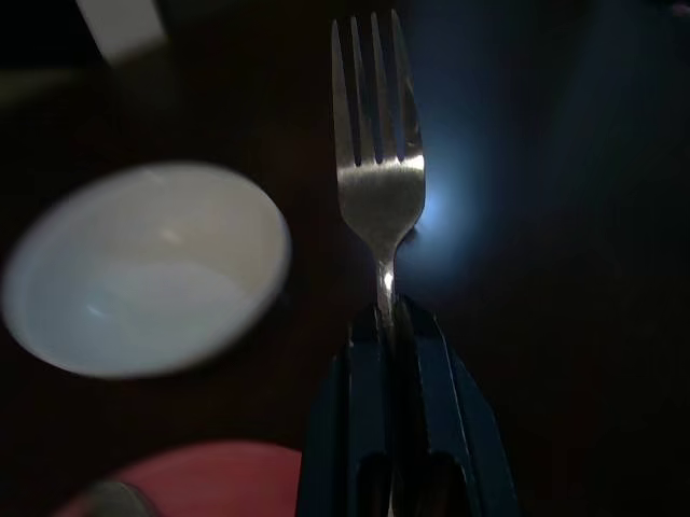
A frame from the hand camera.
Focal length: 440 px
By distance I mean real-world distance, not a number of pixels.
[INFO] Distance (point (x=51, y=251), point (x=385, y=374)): 26cm
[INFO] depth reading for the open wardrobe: open wardrobe not found
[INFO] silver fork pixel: (x=382, y=196)
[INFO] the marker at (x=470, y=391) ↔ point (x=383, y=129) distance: marker not visible
